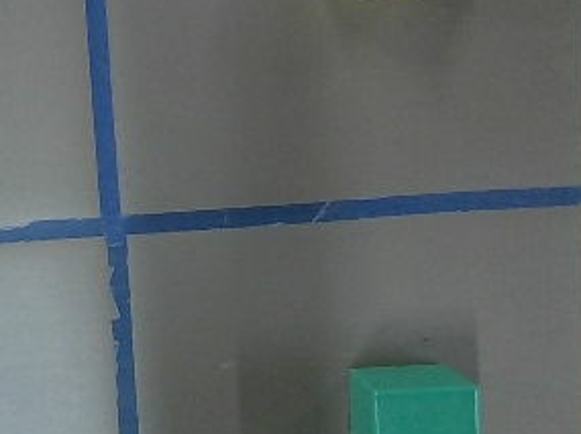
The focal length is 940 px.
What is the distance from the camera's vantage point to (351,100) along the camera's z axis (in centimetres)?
47.6

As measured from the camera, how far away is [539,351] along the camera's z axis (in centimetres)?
49.9

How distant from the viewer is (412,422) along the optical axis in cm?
44.0

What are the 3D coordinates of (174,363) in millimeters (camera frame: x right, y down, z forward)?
(-58, 74, 470)

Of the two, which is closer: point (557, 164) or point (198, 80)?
point (198, 80)

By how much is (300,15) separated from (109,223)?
13.8 cm

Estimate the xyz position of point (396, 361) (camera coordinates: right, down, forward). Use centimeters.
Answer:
(5.3, 7.3, 48.8)

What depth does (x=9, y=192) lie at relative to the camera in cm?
45.1

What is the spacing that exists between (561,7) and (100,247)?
255 mm

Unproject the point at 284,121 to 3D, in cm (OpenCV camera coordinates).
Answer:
(-0.3, -4.7, 47.1)

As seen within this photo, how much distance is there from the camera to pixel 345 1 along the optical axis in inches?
18.58

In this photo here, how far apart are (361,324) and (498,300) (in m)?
0.070

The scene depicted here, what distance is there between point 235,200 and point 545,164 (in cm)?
15.5

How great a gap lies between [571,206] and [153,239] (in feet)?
0.688

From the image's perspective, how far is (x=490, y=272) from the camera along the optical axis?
49.3cm

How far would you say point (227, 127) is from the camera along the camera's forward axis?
46.7 cm

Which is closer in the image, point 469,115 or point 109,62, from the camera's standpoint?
point 109,62

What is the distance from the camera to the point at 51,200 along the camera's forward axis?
455 millimetres

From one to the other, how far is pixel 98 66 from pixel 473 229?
8.01 inches

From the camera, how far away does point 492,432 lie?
498mm
